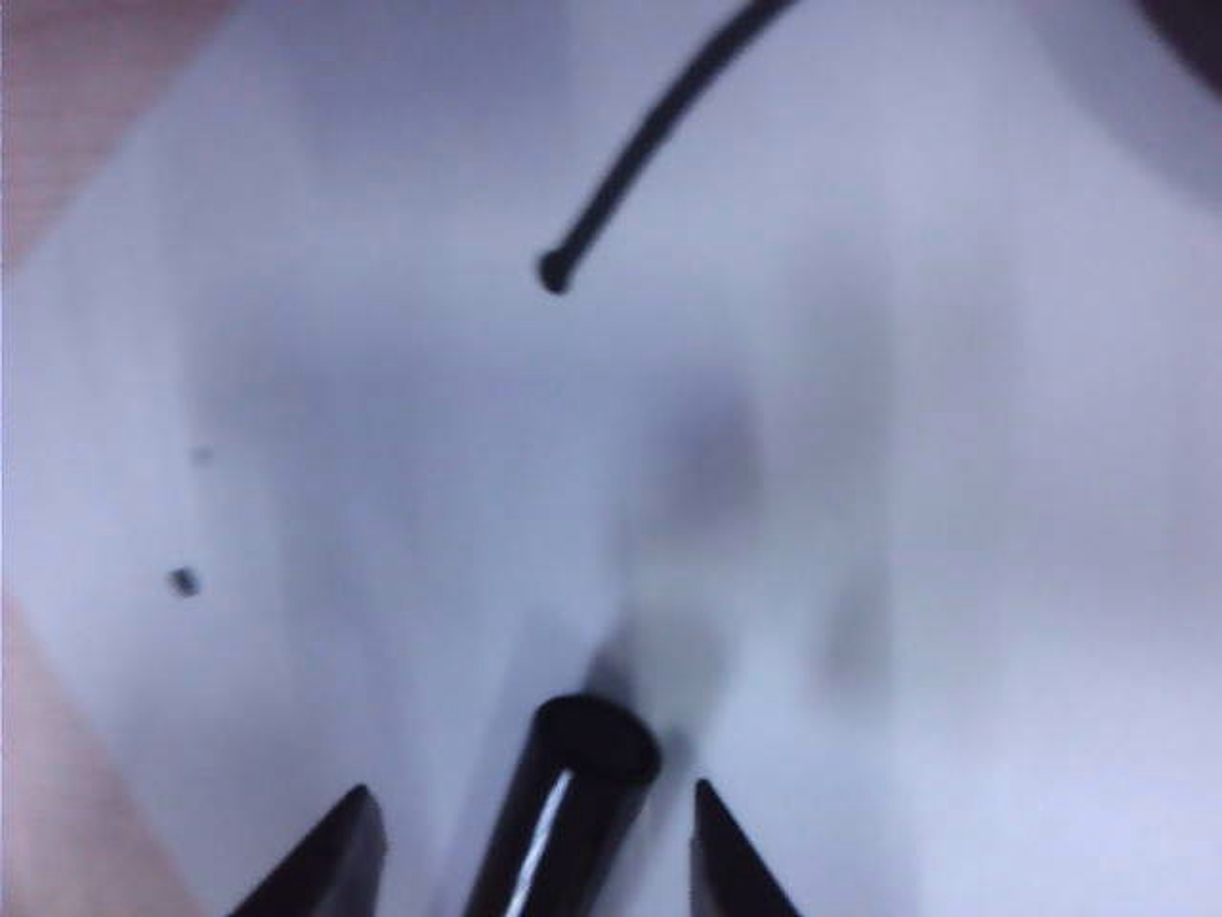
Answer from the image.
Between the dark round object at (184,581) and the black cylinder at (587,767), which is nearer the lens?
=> black cylinder
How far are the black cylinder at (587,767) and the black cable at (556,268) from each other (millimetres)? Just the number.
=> 64
